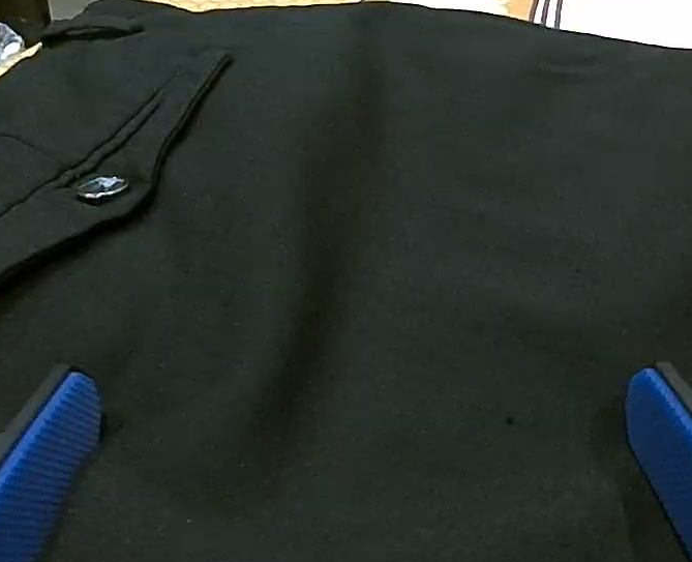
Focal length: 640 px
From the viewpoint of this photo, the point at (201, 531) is 3.9 in away.
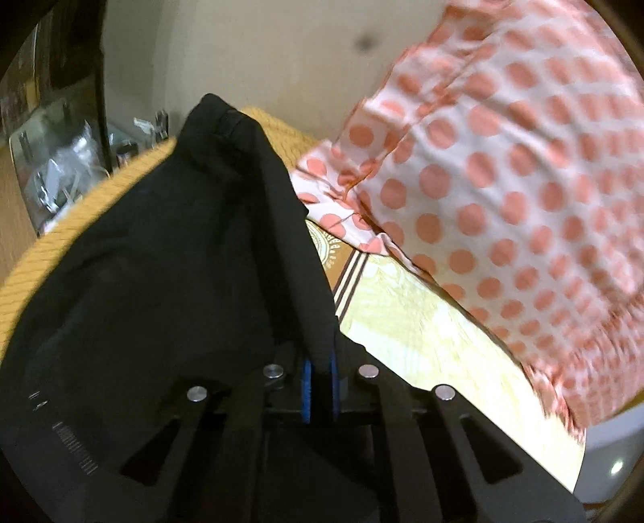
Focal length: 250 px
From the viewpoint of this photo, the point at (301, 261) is 5.3 in away.
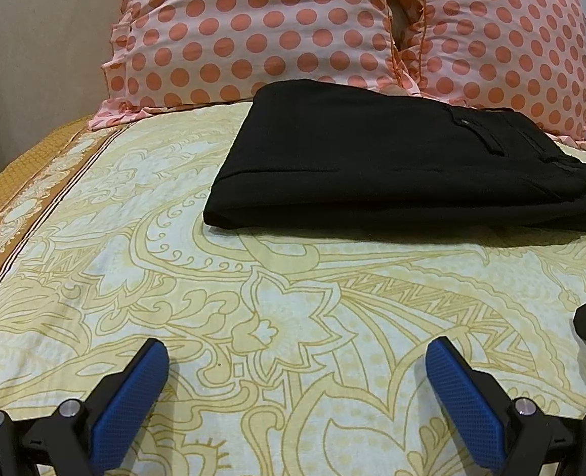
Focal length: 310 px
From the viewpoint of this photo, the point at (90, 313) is 4.8 in away.
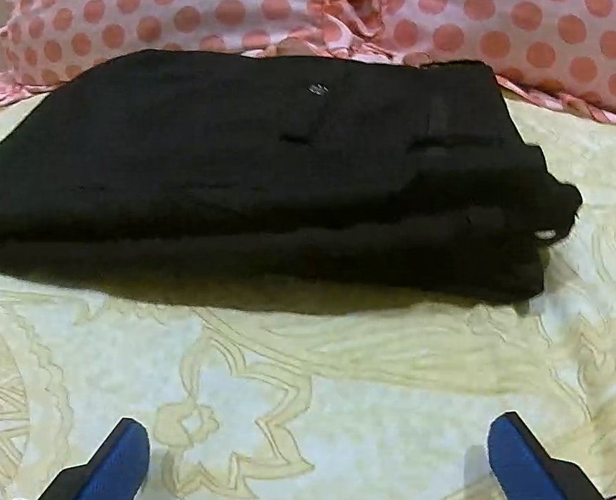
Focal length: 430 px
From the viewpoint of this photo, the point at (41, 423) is 4.8 in away.
